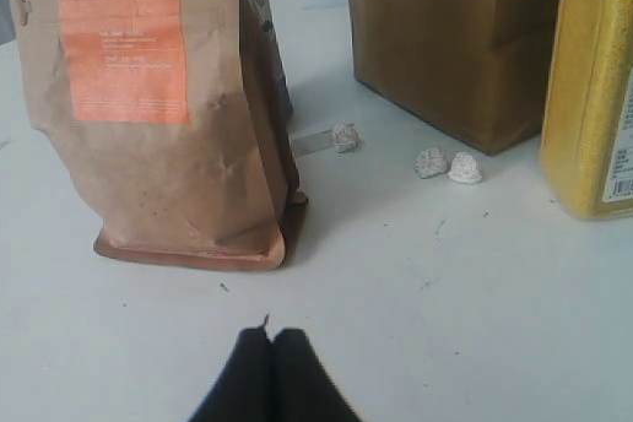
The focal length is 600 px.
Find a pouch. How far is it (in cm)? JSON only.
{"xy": [163, 104], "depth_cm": 27.2}
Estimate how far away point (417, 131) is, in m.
0.400
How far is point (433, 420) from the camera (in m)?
0.245
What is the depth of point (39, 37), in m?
0.270
